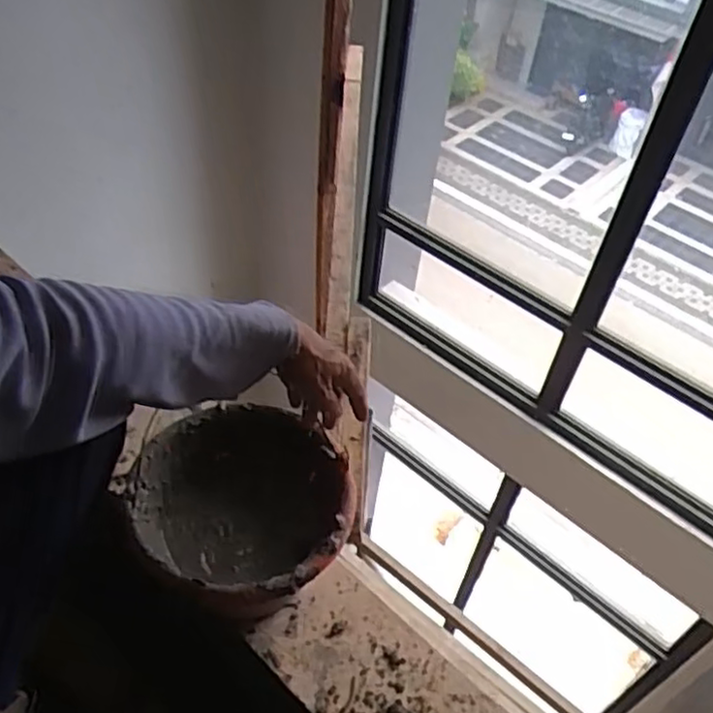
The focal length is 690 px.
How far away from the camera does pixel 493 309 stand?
2.177 meters

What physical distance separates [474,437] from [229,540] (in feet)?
6.108

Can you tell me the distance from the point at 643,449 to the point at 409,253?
0.938 metres

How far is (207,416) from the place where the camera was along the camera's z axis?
2.667 feet

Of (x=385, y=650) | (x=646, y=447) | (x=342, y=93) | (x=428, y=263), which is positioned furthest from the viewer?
(x=428, y=263)

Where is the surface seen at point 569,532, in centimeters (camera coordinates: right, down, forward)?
(75.7, 62.6, 245.6)

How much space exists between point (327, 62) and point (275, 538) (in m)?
1.128

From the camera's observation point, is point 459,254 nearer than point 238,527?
No

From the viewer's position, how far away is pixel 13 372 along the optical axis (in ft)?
1.337

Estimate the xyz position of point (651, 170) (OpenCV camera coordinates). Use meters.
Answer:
(0.723, -0.457, 1.691)

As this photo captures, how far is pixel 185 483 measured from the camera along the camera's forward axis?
2.645 ft

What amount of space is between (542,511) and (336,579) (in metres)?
1.824

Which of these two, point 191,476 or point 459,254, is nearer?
point 191,476

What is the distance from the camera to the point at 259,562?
31.25 inches

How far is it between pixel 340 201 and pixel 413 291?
1.133 meters

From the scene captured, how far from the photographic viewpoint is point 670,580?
7.327 feet

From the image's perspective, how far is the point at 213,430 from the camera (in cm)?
80.6

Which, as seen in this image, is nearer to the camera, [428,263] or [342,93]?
[342,93]

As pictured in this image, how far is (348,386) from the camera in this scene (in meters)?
0.695

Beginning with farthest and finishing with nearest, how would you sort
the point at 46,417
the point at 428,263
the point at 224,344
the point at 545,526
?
the point at 545,526
the point at 428,263
the point at 224,344
the point at 46,417

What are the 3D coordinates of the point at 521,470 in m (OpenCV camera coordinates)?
(0.591, 0.407, 2.468)

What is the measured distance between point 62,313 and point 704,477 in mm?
1901

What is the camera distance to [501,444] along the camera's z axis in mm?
2483
